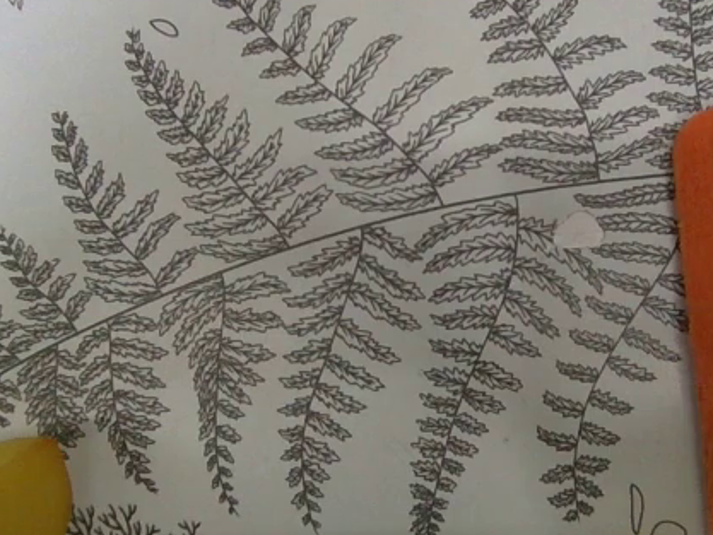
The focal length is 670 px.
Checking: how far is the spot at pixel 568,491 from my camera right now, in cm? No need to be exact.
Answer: ~10 centimetres.
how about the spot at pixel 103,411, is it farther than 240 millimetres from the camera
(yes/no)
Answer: No.
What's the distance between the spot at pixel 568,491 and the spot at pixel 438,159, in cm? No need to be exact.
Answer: ~5 centimetres.
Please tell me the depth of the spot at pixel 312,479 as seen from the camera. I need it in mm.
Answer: ~103 millimetres.
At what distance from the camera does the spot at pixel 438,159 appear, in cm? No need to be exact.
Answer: ~10 centimetres.
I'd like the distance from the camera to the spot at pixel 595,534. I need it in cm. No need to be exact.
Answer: ~10 centimetres.
